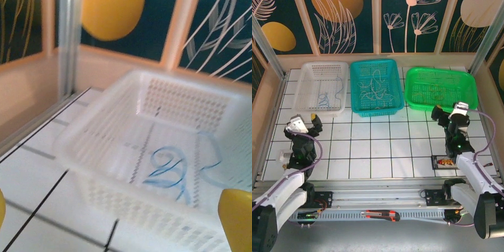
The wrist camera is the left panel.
Prompt: how far the white basket at pixel <98, 130> from gripper fingers
Response: 24.6 centimeters

